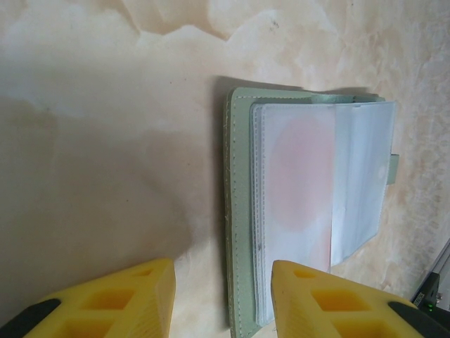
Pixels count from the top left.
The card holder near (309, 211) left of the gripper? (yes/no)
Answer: no
